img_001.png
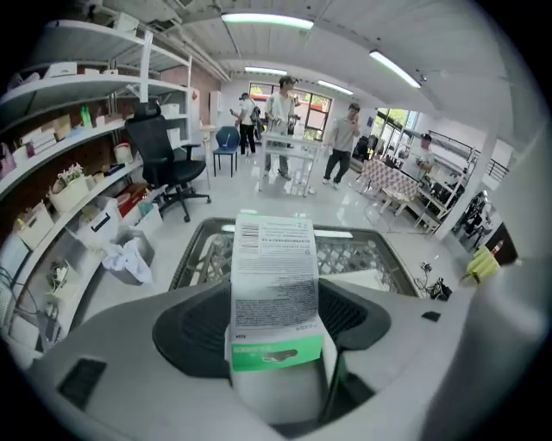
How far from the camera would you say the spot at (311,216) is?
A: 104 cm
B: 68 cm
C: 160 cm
C
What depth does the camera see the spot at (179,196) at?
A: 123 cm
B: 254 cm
A
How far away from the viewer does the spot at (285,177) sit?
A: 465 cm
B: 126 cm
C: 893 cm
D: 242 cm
D
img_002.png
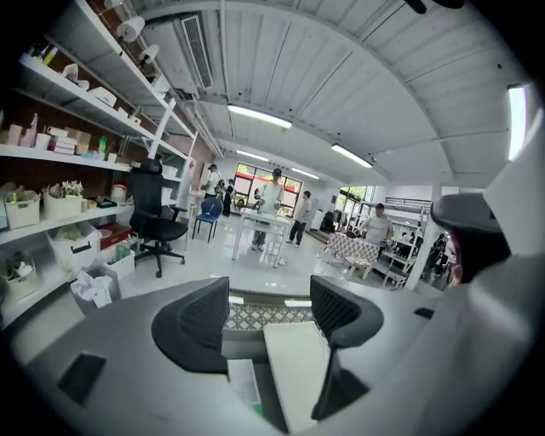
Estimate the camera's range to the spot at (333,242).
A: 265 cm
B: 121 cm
A
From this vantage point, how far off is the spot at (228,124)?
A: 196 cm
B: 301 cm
B
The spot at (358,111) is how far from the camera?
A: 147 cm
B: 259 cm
A
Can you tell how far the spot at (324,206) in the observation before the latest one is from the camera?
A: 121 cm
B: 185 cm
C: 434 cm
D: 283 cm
B
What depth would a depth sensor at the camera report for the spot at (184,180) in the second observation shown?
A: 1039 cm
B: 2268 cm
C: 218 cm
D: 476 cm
C
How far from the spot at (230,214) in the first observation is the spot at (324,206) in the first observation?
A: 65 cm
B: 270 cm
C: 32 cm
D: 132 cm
D
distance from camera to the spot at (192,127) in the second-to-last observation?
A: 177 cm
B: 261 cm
A
